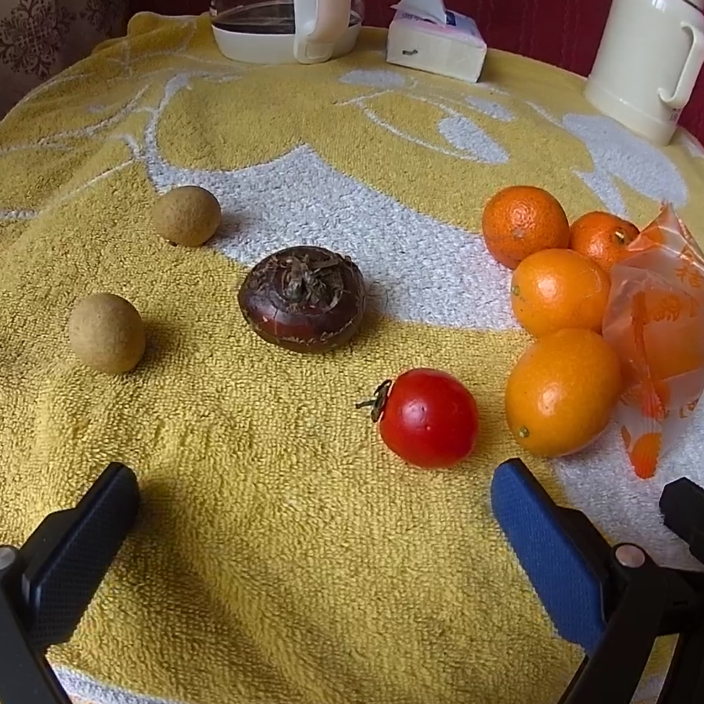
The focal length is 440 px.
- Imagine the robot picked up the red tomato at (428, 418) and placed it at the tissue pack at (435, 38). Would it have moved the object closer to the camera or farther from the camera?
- Farther.
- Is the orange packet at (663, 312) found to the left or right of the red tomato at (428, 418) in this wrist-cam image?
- Right.
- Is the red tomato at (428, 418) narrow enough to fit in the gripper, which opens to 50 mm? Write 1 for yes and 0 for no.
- 1
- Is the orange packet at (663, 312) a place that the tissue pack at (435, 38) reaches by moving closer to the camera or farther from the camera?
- Closer.
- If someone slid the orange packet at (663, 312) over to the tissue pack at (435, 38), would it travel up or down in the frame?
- Up.
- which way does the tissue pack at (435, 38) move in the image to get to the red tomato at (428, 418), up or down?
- Down.
